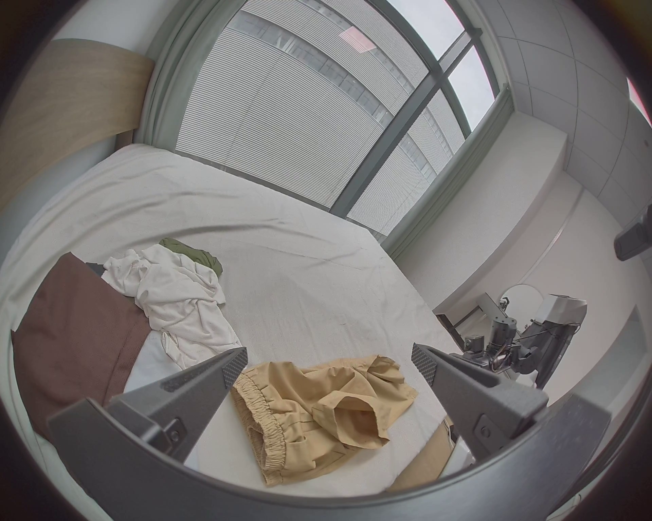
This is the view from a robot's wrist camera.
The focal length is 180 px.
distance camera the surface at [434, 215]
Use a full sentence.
The camera sees the surface at [434, 215] at a depth of 5.9 feet.
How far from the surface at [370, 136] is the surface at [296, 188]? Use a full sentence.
The surface at [296, 188] and the surface at [370, 136] sit about 2.5 feet from each other.
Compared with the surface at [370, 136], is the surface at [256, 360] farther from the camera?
Nope.
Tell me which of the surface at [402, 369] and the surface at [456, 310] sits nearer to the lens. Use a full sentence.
Weighing the surface at [402, 369] against the surface at [456, 310] for camera distance, the nearer is the surface at [402, 369].
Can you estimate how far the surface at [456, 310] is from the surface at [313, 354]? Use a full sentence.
The 3D distance between the surface at [313, 354] and the surface at [456, 310] comes to 8.4 feet.
